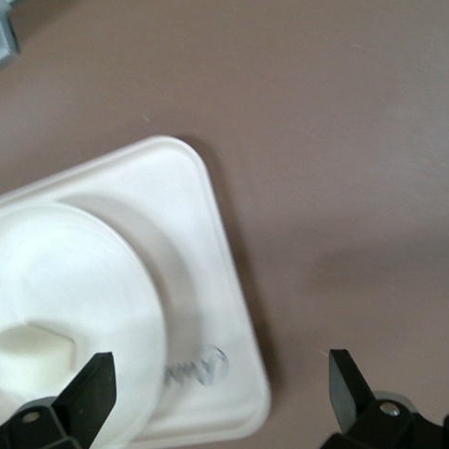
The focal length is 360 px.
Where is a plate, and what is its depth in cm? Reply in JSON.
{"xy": [53, 289], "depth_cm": 29.5}
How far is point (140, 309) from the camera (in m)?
0.275
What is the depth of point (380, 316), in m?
0.234
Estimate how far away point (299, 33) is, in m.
0.237
